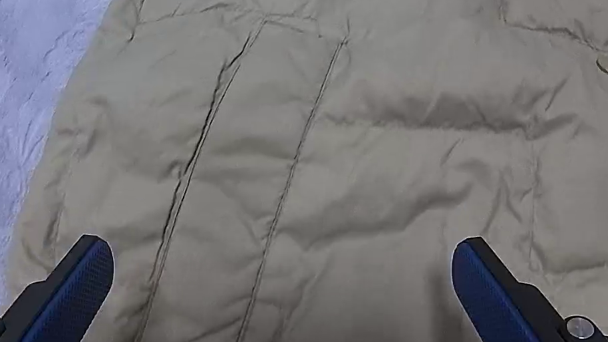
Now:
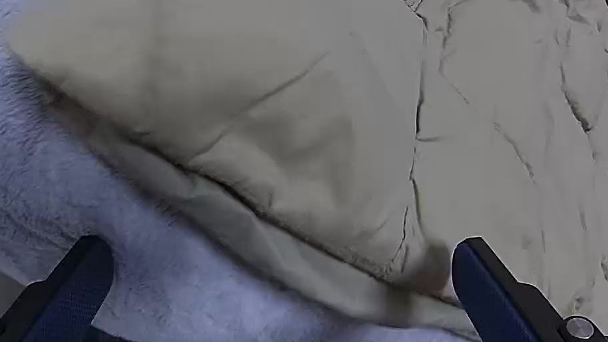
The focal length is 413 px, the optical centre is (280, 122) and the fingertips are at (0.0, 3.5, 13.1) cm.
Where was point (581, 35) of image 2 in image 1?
[564, 147]
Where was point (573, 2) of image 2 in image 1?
[528, 112]
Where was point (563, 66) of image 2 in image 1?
[537, 237]
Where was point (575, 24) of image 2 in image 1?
[546, 141]
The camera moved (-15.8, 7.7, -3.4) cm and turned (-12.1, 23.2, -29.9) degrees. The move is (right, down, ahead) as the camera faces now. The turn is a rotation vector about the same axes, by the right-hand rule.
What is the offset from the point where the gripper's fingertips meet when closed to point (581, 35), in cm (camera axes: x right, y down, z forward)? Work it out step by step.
Match in image 1: (564, 147)
Lens distortion: too large to triangulate
Depth by eye: about 21.8 cm
Right of the camera: about 20.2 cm
Down from the camera: about -5.8 cm
From the fingertips = (right, down, depth) - fingertips = (20.2, -5.8, 21.8) - (0.0, 3.5, 13.1) = (20.2, -9.3, 8.7) cm
Between the fingers? no
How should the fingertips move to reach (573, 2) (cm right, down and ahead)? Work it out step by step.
Match in image 1: (528, 112)
Lens distortion: too large to triangulate
Depth by eye: about 21.4 cm
Right of the camera: about 19.4 cm
Down from the camera: about -8.0 cm
From the fingertips = (right, down, depth) - fingertips = (19.4, -8.0, 21.4) - (0.0, 3.5, 13.1) = (19.4, -11.5, 8.3) cm
Between the fingers? no
